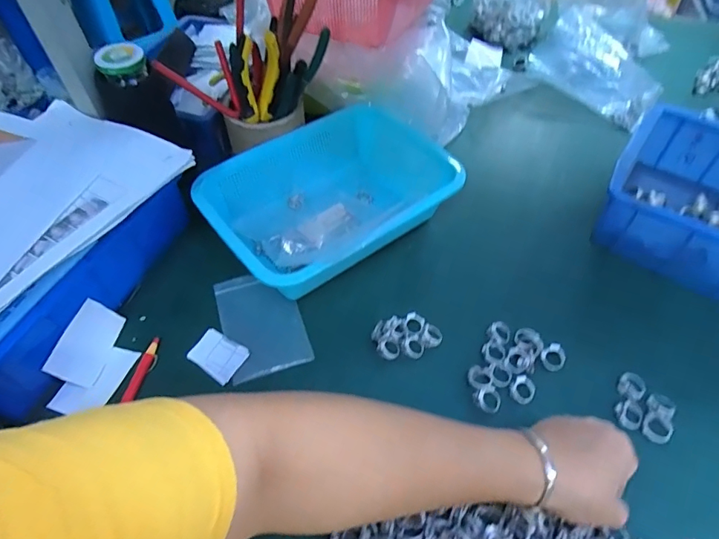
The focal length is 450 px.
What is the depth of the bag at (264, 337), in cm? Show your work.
Edges: (243, 275), (273, 373)
Physical span ≈ 10.7 cm
Span in pixels = √((273 − 243)² + (373 − 275)²) = 102 px
Depth = focal length × physical span / span in pixels = 450 × 10.7 / 102 = 47.2 cm
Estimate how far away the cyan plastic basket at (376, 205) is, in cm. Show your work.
Edges: (238, 260), (432, 140)
Physical span ≈ 26.9 cm
Span in pixels = √((432 − 238)² + (260 − 140)²) = 228 px
Depth = focal length × physical span / span in pixels = 450 × 26.9 / 228 = 53.1 cm
